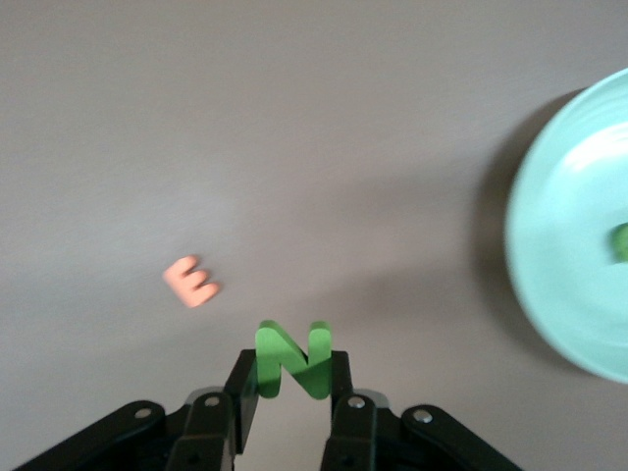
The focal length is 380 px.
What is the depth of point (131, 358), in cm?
26.7
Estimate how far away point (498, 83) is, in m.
0.246
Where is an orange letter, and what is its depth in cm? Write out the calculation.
Location: (191, 281)
Edges: (175, 261), (207, 301)
Span in pixels = √((207 - 175)² + (301 - 261)²) = 51 px
True span ≈ 3.5 cm
Depth = focal length · true span / span in pixels = 380 · 3.5 / 51 = 26.1 cm
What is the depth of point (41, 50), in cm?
24.8
